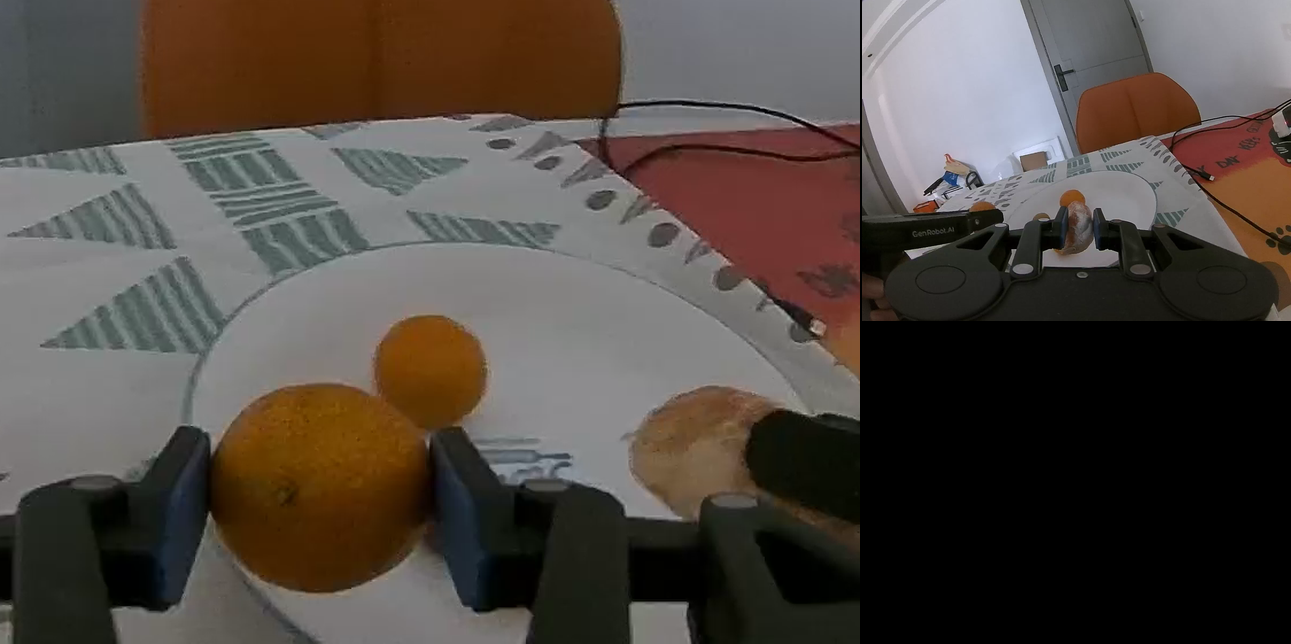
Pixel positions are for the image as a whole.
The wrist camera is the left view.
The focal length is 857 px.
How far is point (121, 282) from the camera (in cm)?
35.5
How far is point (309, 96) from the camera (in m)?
0.74
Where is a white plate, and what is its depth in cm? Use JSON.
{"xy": [575, 294], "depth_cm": 32.2}
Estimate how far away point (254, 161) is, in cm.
47.2
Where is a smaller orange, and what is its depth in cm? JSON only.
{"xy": [428, 371], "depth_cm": 27.8}
